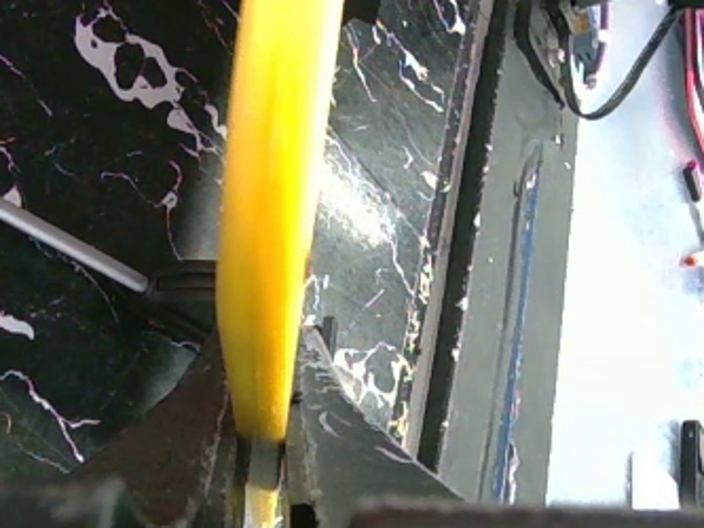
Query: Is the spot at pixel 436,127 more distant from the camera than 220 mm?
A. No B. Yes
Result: B
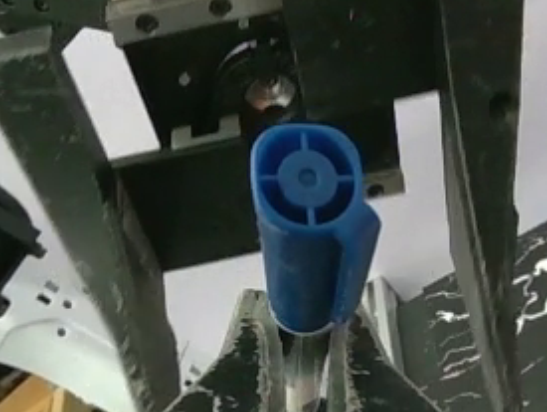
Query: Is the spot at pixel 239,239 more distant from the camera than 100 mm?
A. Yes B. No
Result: A
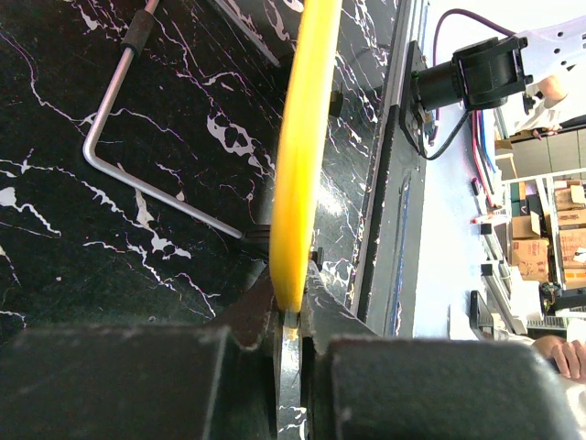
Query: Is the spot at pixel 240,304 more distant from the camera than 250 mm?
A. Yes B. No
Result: B
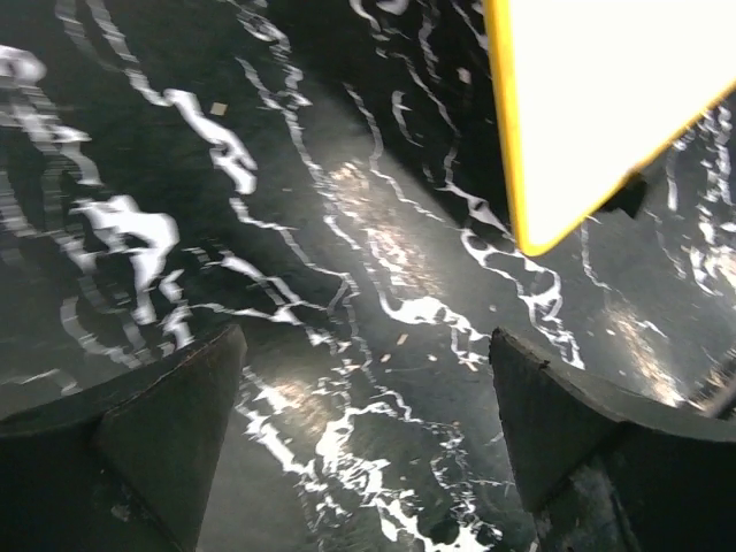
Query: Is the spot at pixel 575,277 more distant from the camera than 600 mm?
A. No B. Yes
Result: A
